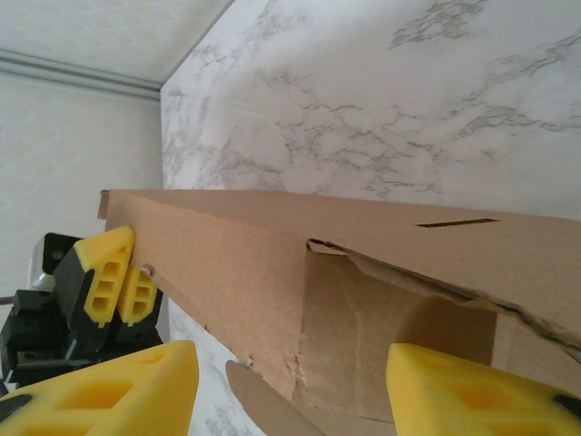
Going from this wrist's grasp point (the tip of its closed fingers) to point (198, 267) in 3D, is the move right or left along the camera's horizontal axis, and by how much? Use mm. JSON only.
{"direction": "left", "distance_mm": 42}

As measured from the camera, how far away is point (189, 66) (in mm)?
586

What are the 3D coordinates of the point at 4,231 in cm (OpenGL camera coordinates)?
(-48.1, -1.7, -59.5)

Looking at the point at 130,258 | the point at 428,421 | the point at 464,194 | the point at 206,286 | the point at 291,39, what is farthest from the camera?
the point at 291,39

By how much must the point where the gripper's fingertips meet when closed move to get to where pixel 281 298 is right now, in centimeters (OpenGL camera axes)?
(-0.3, 1.2, -2.0)

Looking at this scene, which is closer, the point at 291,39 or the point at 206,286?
the point at 206,286

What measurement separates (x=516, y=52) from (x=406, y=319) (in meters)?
0.185

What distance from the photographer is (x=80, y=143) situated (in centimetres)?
67.6

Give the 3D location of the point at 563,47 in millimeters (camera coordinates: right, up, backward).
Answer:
(138, 88, -179)

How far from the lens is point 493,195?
0.681ft

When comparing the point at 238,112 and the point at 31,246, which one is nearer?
the point at 238,112

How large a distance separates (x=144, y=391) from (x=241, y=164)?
40.0 centimetres

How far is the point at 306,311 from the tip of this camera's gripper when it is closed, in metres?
0.015

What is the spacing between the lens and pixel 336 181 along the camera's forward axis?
31.3 centimetres

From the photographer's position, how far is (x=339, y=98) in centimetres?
30.7

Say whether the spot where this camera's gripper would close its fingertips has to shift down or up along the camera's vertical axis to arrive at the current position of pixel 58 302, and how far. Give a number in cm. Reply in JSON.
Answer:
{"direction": "down", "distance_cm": 2.2}

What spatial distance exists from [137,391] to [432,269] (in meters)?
0.070

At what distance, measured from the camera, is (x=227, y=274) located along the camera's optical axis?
5.53 inches

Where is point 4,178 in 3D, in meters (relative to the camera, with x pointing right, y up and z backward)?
(-0.486, 0.072, -0.603)

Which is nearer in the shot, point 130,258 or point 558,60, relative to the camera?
point 558,60

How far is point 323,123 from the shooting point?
325mm

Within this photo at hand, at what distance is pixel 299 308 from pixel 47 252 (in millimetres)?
267

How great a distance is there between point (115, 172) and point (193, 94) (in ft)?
0.853

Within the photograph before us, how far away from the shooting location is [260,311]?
122mm

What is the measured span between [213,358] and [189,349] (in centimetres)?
47.7

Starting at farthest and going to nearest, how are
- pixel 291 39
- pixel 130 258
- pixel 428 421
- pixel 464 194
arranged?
1. pixel 291 39
2. pixel 130 258
3. pixel 464 194
4. pixel 428 421

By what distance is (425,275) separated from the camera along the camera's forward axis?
0.274 ft
